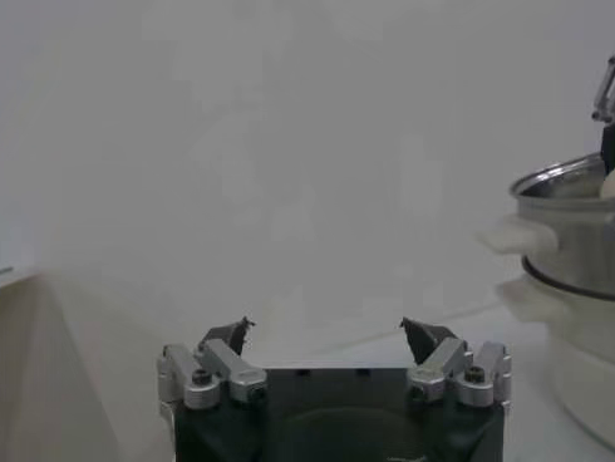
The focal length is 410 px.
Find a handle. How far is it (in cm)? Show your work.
Position in the image: (518, 236)
Opposite edges: (478, 234), (557, 237)
Size in the image = sqrt((557 - 478)^2 + (237 - 234)^2) = 79 px
Real size ≈ 6.7 cm
Distance = focal length * real size / size in the image = 410 * 6.7 / 79 = 34.8 cm
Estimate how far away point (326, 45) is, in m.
0.614
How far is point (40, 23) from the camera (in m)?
0.616
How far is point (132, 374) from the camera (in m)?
0.724
